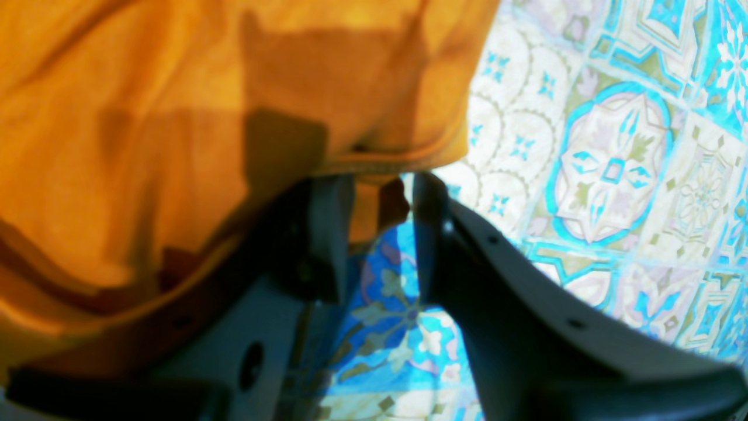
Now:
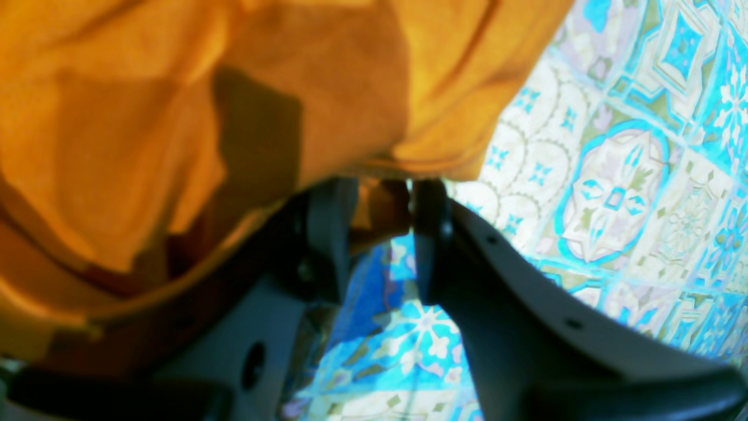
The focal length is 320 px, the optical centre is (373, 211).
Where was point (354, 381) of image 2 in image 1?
[339, 382]
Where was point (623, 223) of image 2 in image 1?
[626, 198]
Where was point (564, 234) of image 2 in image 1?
[559, 212]
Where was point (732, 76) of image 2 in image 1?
[728, 34]
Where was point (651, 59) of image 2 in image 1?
[633, 16]
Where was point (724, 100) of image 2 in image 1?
[724, 59]
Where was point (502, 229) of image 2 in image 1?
[487, 211]
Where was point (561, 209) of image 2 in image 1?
[551, 185]
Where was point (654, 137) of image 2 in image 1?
[651, 101]
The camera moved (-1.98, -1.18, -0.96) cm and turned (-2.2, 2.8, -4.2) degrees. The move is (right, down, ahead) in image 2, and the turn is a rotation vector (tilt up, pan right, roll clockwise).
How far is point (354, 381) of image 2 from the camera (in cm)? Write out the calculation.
Match in image 1: (339, 382)
Lens distortion: small
Corrected for the turn = (339, 382) rotated by (2.2, -2.8, 4.2) degrees = (312, 364)
Disparity in x = 312 − 354 = -42 px
Pixels from centre = 312 − 373 = -61 px
Depth = (focal length × move right − pixels from centre × move ahead) / disparity = (320 × (-1.98) − (-61) × (-0.96)) / (-42) = (-633.6 − 58.56) / (-42) = -692.16 / (-42) = 16.5 cm
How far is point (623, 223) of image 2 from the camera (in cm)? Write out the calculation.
Match in image 1: (626, 198)
Lens distortion: small
Corrected for the turn = (626, 198) rotated by (2.2, -2.8, 4.2) degrees = (602, 204)
Disparity in x = 602 − 623 = -21 px
Pixels from centre = 602 − 373 = 229 px
Depth = (focal length × move right − pixels from centre × move ahead) / disparity = (320 × (-1.98) − 229 × (-0.96)) / (-21) = (-633.6 − (-219.84)) / (-21) = -413.76 / (-21) = 19.7 cm
